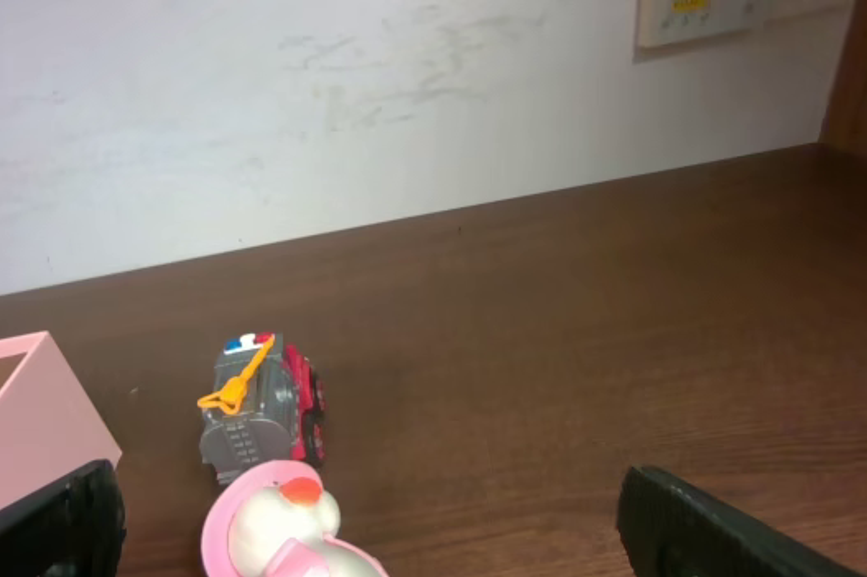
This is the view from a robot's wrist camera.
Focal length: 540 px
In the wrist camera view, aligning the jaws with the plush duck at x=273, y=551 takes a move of 1.8 in to the left and 5.0 in down.
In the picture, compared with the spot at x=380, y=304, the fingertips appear lower.
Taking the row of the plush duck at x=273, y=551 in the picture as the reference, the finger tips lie above it.
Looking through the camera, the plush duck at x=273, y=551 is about 9.1 in away.
